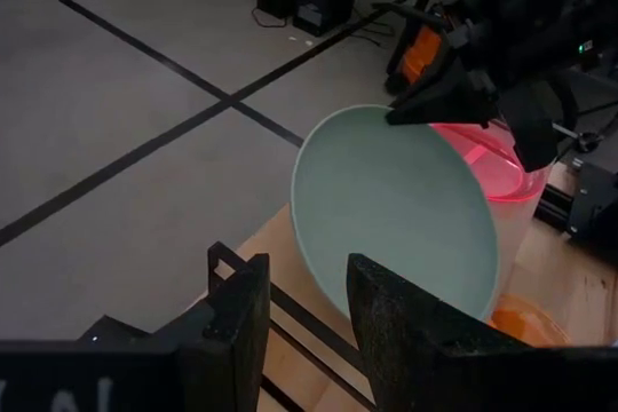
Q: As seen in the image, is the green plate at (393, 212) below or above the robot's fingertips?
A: above
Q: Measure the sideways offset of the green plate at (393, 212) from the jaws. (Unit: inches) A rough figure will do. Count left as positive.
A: -4
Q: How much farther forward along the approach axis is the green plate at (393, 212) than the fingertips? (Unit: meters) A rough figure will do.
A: 0.22
